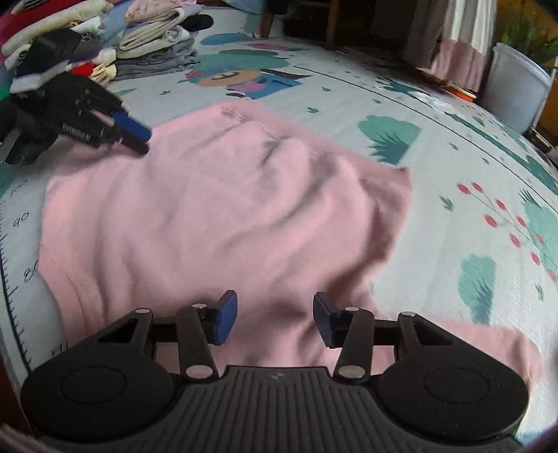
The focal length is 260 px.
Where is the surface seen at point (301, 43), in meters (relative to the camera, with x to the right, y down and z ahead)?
(0.118, -0.904, 0.973)

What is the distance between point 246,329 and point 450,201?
298mm

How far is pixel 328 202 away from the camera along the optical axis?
24.2 cm

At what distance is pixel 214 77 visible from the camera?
50.6cm

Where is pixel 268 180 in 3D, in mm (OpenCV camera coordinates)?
(-8, -57, 262)

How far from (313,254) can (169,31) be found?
613mm

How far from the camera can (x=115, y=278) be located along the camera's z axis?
175 millimetres

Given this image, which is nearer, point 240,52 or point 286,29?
point 240,52

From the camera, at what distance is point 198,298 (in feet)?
0.575

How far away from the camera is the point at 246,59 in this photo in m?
0.657

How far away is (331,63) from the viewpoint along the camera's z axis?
0.705 m

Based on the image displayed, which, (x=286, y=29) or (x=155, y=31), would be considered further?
(x=286, y=29)

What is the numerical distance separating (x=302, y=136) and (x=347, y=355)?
11.88 inches

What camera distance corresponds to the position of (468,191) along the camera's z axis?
0.308 m

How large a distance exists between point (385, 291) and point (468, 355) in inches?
5.84

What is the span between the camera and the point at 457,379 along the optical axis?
0.152 feet

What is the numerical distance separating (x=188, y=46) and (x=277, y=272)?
683 mm

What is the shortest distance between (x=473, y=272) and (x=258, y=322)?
8.92 inches

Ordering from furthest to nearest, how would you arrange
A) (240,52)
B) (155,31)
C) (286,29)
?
(286,29)
(240,52)
(155,31)

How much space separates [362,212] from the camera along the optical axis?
0.248 meters

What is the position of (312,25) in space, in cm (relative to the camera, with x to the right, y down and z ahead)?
(20.5, -117.8, 109.0)

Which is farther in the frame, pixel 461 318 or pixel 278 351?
pixel 461 318

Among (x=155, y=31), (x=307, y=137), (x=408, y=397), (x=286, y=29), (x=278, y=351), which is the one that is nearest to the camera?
(x=408, y=397)
